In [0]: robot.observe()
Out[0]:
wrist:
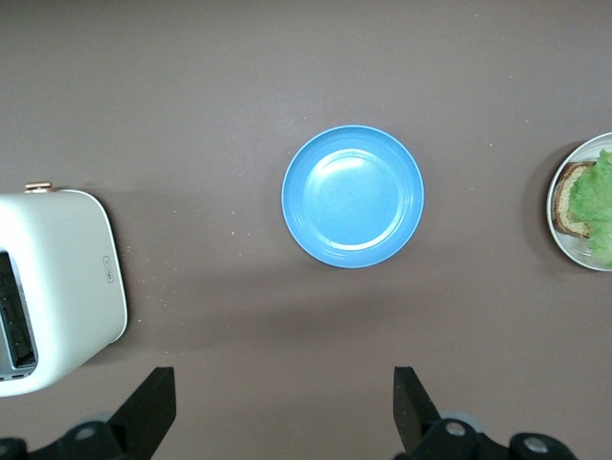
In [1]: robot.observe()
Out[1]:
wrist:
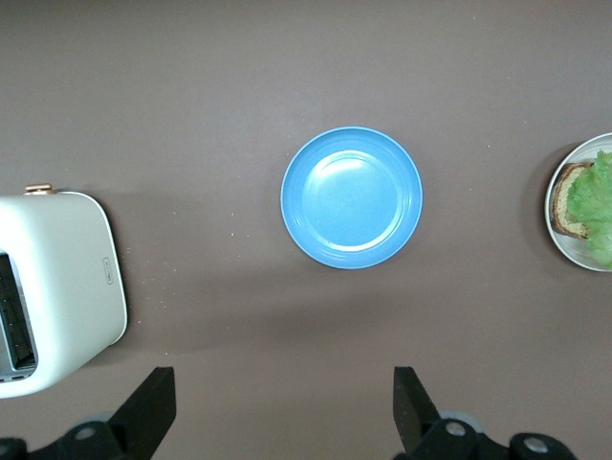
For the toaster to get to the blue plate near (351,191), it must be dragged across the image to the right.
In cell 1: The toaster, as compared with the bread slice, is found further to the left in the image.
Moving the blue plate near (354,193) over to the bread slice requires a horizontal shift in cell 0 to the right.
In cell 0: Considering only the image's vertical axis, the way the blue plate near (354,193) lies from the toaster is up.
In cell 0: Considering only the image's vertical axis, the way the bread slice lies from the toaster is up.
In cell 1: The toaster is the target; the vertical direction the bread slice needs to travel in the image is down.
